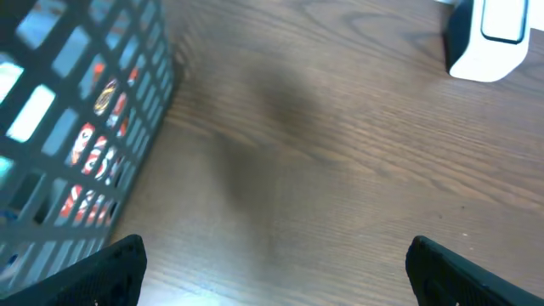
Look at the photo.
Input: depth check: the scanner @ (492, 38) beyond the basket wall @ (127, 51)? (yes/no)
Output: yes
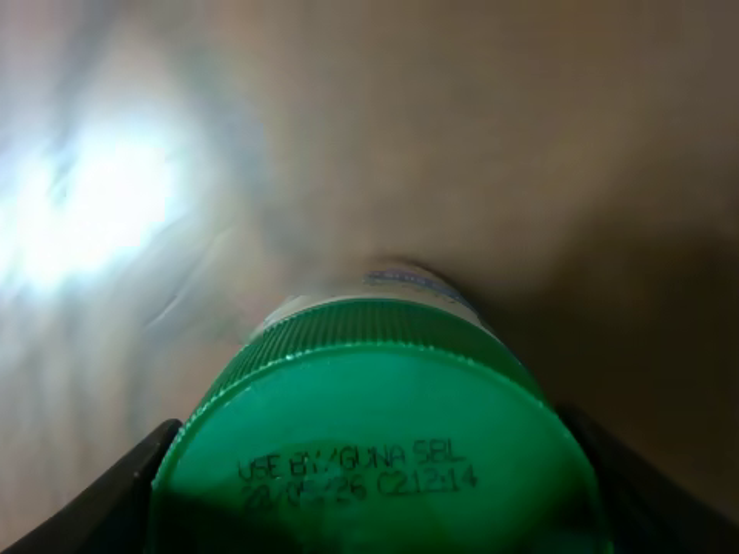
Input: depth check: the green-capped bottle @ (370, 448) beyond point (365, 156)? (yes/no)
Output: no
